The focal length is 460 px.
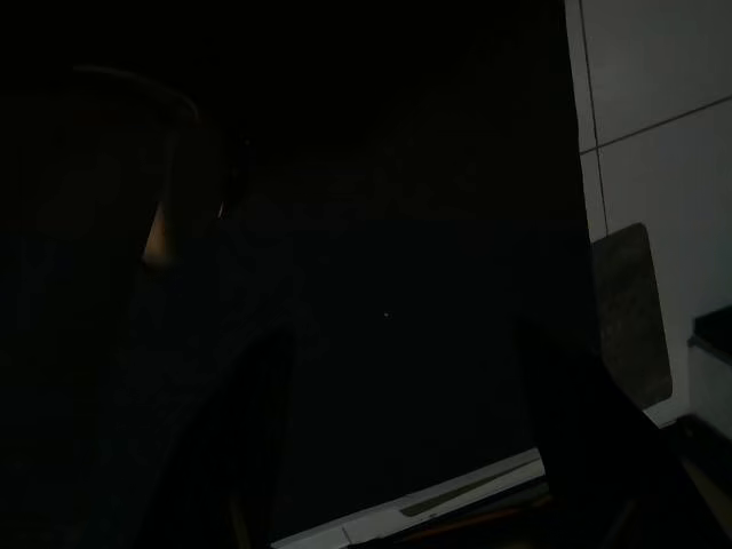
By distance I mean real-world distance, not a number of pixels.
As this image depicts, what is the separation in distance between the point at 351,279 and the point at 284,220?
2.67 inches

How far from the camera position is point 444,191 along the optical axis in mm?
345

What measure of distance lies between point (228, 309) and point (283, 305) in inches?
1.58

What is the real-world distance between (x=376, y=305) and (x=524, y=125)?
0.572 feet

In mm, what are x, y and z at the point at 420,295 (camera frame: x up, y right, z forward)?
(-22, 42, 367)

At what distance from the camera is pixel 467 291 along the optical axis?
37.2 cm

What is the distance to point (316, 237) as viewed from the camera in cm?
34.1

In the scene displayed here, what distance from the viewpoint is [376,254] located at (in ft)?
1.154

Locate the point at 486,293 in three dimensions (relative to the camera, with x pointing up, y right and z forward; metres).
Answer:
(-0.021, 0.097, 0.374)

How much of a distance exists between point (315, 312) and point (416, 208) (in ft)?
0.363

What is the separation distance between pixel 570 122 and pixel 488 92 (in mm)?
75

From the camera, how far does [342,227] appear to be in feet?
1.123

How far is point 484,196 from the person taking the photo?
0.350 m

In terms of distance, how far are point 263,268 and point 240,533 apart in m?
0.282

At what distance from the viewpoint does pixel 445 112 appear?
329 millimetres

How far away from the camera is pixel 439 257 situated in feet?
1.182

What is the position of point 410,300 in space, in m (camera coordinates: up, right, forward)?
(-0.026, 0.034, 0.367)

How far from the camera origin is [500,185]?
1.148 feet
